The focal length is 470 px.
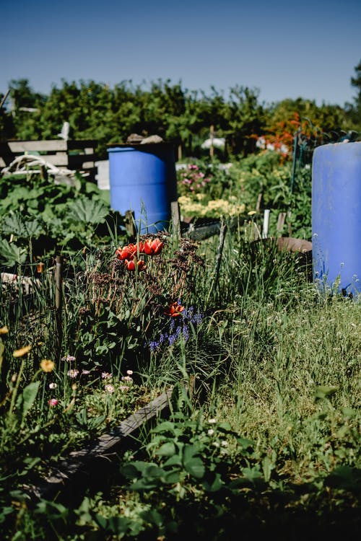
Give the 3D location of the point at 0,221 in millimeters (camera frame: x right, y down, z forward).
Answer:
(-1568, -424, 4078)

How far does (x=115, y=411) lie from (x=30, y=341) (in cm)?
52

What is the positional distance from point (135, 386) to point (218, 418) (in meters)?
0.44

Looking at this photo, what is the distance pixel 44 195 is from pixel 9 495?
3.97 meters

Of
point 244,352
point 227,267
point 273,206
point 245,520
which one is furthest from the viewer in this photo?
point 273,206

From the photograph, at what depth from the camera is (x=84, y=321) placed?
2.31 meters

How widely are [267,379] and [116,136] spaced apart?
12873mm

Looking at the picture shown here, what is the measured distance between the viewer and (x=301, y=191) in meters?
5.90

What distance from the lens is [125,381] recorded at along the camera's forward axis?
2221 millimetres

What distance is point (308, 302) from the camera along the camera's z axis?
3205 mm

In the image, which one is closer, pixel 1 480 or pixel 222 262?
pixel 1 480

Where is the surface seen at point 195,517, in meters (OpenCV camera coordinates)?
(0.05, 0.80, 1.52)

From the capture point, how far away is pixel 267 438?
1991mm

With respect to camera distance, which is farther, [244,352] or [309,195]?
[309,195]

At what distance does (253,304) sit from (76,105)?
13.8 m

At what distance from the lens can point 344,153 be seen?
3.38 meters

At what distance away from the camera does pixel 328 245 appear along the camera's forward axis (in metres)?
3.64

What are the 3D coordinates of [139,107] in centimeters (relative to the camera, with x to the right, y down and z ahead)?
(-123, -489, 1408)

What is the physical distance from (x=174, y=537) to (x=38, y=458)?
0.50m

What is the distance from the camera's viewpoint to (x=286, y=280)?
3.55 meters

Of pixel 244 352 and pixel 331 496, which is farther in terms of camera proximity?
pixel 244 352

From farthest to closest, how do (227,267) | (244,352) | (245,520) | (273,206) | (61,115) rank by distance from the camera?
(61,115) > (273,206) > (227,267) > (244,352) > (245,520)

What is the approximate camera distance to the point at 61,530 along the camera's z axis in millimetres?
1410
